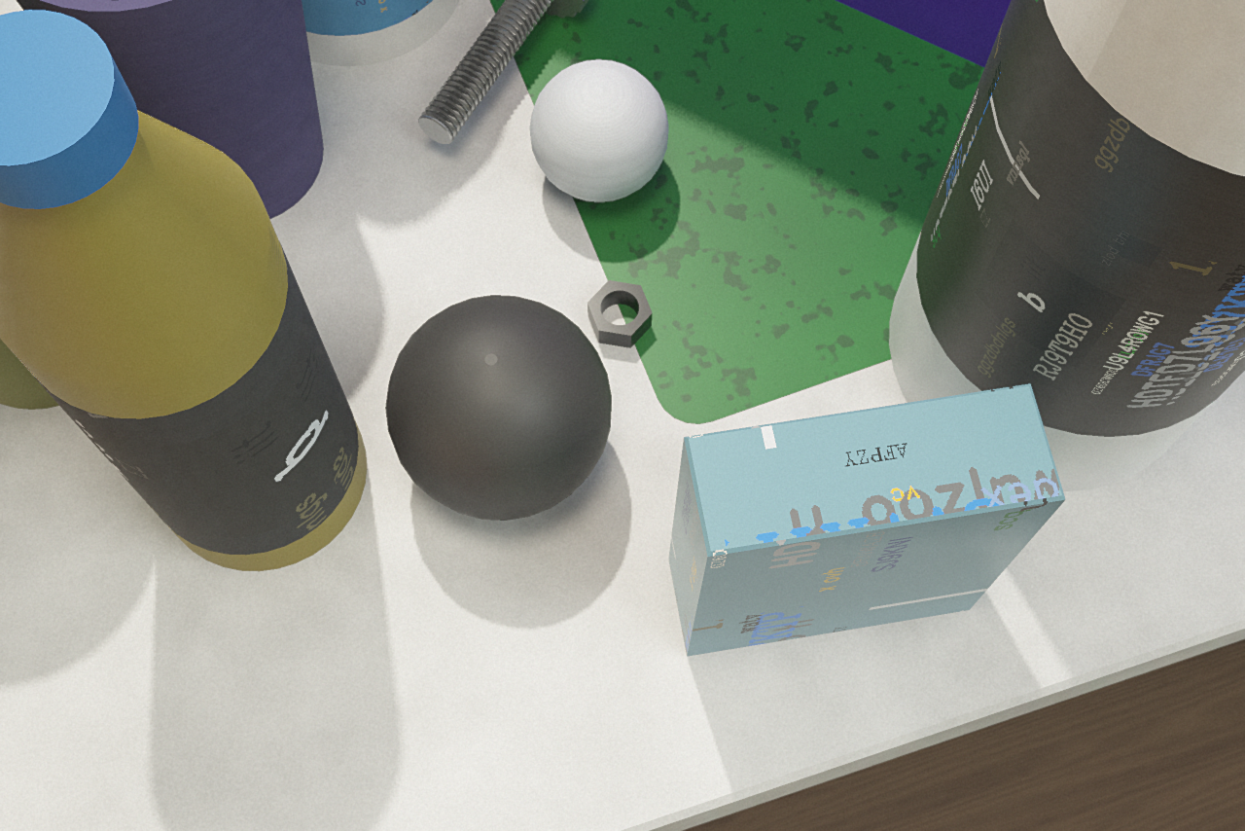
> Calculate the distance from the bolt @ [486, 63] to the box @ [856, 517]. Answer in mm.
About 198 millimeters
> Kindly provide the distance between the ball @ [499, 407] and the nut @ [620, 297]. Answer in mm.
About 81 millimeters
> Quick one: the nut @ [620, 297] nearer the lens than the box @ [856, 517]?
No
